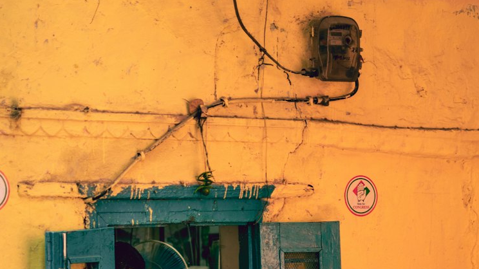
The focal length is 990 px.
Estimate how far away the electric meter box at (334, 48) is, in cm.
570.3
